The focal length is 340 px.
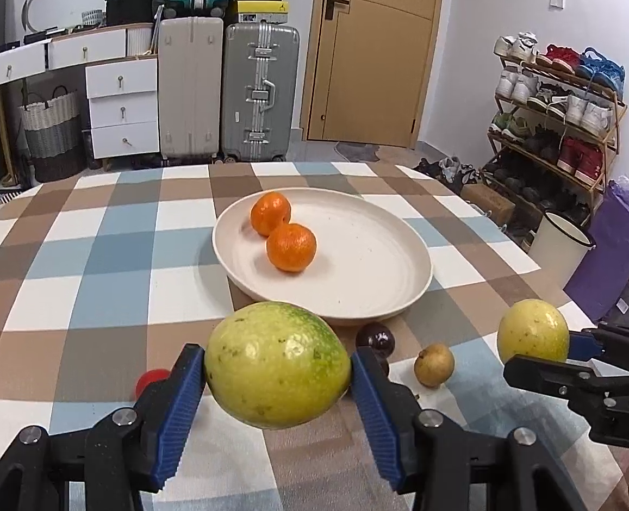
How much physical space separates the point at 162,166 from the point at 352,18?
148.8 centimetres

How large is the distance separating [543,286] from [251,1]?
162.4cm

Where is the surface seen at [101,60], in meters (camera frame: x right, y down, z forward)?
(-0.904, -0.885, 1.068)

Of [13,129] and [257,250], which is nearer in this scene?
[257,250]

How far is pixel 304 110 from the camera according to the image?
2.039 meters

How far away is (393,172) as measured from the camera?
545 millimetres

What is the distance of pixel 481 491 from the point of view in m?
0.145

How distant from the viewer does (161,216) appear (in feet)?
1.094

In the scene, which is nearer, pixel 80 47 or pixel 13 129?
pixel 80 47

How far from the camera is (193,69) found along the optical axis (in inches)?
49.62

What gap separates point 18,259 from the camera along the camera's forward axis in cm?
23.7

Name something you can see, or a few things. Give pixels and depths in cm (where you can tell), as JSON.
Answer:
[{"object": "cream plate", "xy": [362, 300], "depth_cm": 27.0}, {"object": "large yellow-green fruit", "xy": [278, 364], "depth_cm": 9.8}, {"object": "shoe rack", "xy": [558, 120]}]

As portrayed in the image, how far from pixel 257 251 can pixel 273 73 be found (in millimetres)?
1363

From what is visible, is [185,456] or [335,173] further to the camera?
[335,173]

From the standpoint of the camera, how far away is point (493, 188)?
5.027ft

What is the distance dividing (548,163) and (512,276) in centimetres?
124.1

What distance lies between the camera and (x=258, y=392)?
0.096 metres

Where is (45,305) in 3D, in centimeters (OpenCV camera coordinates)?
(-21.5, 3.9, 20.3)
